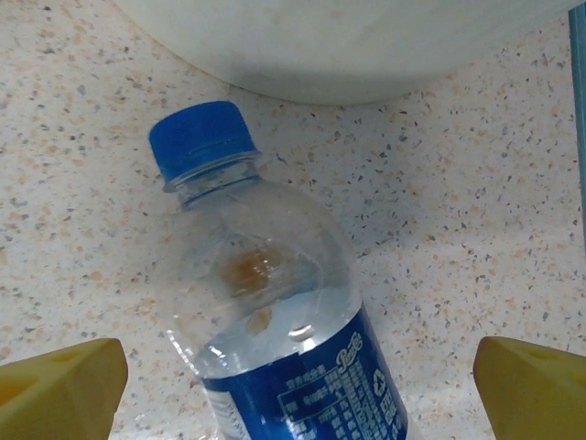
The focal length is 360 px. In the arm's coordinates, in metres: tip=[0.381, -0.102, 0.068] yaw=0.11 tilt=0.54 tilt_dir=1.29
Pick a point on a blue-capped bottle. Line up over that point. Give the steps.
Blue-capped bottle: pixel (274, 313)
Spot straight below the gripper: (299, 356)
Error right in the picture ≈ -0.007 m
Error up in the picture ≈ 0.012 m
Picture right, in the arm's axes = (cos(yaw), sin(yaw)) = (cos(0.11), sin(0.11)) = (0.994, 0.110)
Picture up, in the arm's axes = (-sin(yaw), cos(yaw)) = (-0.110, 0.994)
Move = error right × picture right + error up × picture up = -0.007 × (0.994, 0.110) + 0.012 × (-0.110, 0.994) = (-0.008, 0.011) m
Goal = tip + move = (0.381, -0.102) + (-0.008, 0.011) = (0.373, -0.091) m
Length of the move = √((-0.008)² + 0.011²) = 0.014 m
Already lined up (within 0.02 m)? 0.014 < 0.02, so yes
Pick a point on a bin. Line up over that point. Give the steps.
Bin: pixel (348, 45)
Spot straight below the gripper: (299, 356)
Error right in the picture ≈ 0.014 m
Error up in the picture ≈ 0.082 m
Picture right, in the arm's axes = (cos(yaw), sin(yaw)) = (cos(0.11), sin(0.11)) = (0.994, 0.110)
Picture up, in the arm's axes = (-sin(yaw), cos(yaw)) = (-0.110, 0.994)
Move = error right × picture right + error up × picture up = 0.014 × (0.994, 0.110) + 0.082 × (-0.110, 0.994) = (0.005, 0.083) m
Goal = tip + move = (0.381, -0.102) + (0.005, 0.083) = (0.386, -0.019) m
Length of the move = √(0.005² + 0.083²) = 0.083 m
Already lined up (within 0.02 m)? 0.083 ≥ 0.02, so no
